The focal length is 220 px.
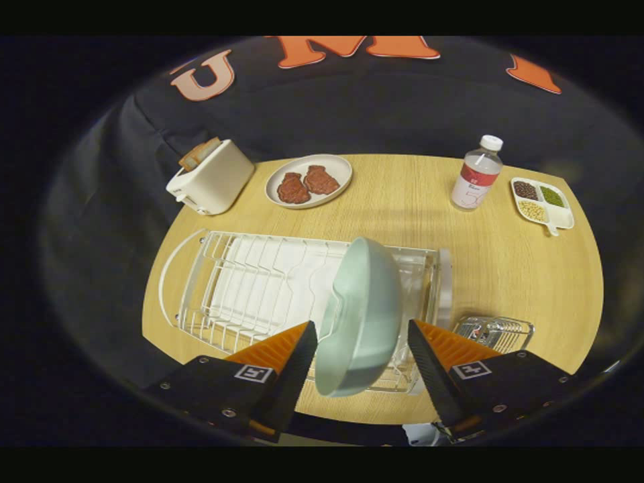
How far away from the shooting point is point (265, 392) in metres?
0.063

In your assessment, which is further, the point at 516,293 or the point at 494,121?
the point at 494,121

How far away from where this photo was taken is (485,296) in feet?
0.870

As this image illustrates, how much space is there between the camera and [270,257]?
0.409m

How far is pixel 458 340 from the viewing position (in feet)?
0.302

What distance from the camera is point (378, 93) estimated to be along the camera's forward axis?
1.273 ft

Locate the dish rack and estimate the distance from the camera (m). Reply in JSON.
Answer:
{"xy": [240, 282], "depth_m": 0.401}

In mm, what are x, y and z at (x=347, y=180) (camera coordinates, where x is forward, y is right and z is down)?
(420, 47, -140)

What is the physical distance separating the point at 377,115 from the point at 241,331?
0.612 m

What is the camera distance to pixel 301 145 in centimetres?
57.9

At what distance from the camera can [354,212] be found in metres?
0.410

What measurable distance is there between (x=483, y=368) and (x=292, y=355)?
0.094 m

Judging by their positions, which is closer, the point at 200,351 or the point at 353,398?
the point at 353,398

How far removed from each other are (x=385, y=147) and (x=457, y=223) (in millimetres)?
307

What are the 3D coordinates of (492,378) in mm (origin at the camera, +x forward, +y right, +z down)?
(49, 63, 61)

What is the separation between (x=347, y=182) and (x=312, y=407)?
0.478 meters

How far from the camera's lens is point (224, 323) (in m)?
0.369

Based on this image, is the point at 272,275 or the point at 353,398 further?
the point at 272,275
